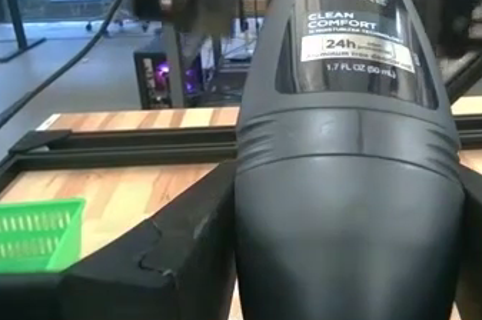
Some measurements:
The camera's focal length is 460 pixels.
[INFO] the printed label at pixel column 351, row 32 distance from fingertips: 0.036 metres
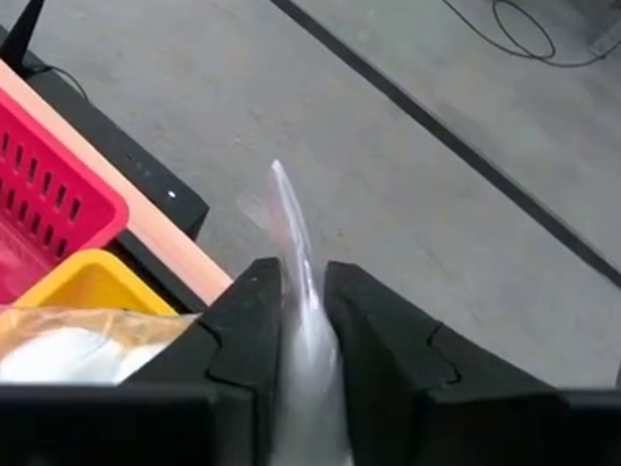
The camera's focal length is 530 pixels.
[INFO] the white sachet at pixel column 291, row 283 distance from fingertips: 0.012 metres
